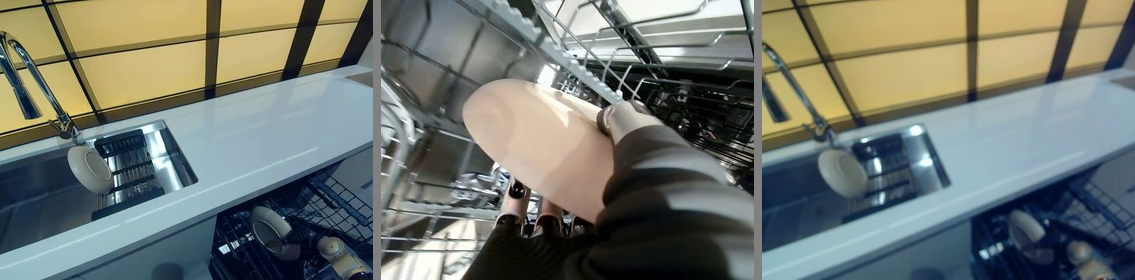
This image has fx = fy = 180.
Determine whether point (737, 217) is located at a distance greater than 8.8 cm from the camera.
no
distance from camera to point (724, 210)?
4.5 cm
For this image, determine the depth of point (677, 188).
4.8 cm
How far into the scene is point (681, 162), counting from the camera?
5.2 cm
Guess how far point (729, 248) is from the lens.
3.9 cm
